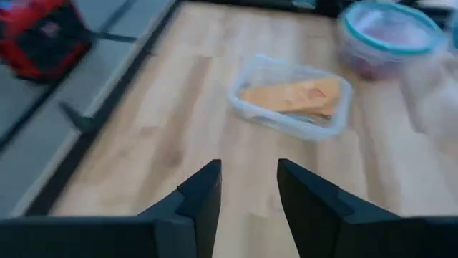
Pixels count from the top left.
true width of the container near column 266, row 72: 200 millimeters
the lid near column 391, row 27 depth value: 429 millimeters
distance from the container near column 266, row 72 to the lid near column 391, row 27: 246 millimeters
